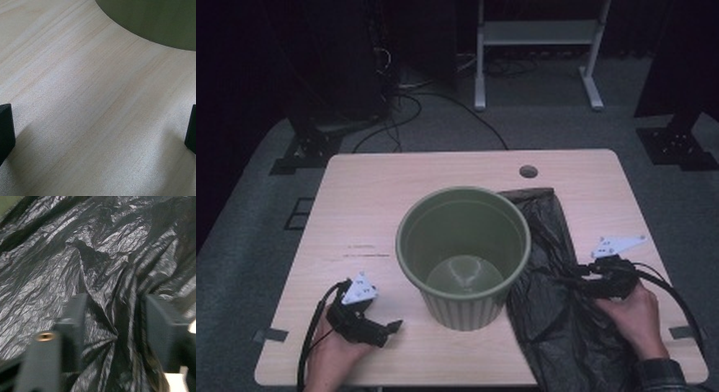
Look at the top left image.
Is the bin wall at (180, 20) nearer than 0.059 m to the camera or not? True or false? False
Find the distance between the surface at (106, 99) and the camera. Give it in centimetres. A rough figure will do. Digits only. 11
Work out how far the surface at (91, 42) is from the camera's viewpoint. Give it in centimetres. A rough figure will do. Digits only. 13
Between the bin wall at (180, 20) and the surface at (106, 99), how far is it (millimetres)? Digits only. 65
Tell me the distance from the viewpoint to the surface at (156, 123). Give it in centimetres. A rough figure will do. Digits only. 10
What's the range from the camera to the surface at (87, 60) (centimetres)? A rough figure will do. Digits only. 12
